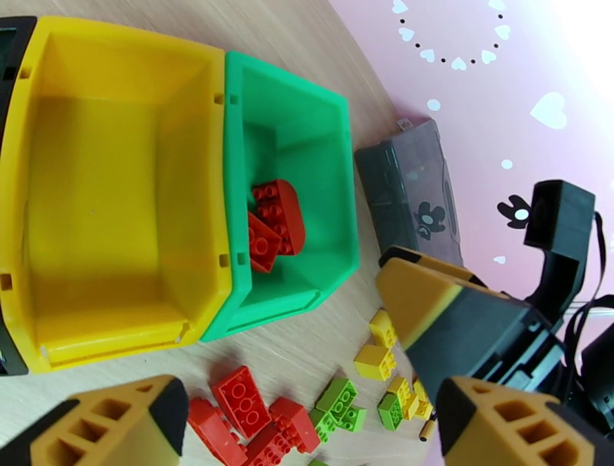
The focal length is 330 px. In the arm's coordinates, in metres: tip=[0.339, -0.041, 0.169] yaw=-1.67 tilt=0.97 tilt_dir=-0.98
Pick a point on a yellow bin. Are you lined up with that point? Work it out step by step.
Yellow bin: pixel (123, 37)
Spot straight below the gripper: (161, 331)
Gap right in the image: about -0.053 m
Gap up in the image: about 0.150 m
Image right, in the arm's axes = (cos(yaw), sin(yaw)) = (cos(-1.67), sin(-1.67)) = (-0.099, -0.995)
Image up, in the arm's axes = (-sin(yaw), cos(yaw)) = (0.995, -0.099)
Move = gap right * image right + gap up * image up = -0.053 * (-0.099, -0.995) + 0.150 * (0.995, -0.099) = (0.154, 0.038) m
Target = tip + move = (0.339, -0.041) + (0.154, 0.038) = (0.493, -0.003) m
Length of the move = sqrt(0.154^2 + 0.038^2) = 0.159 m
Lined up (within 0.02 m)? 0.159 >= 0.02, so no
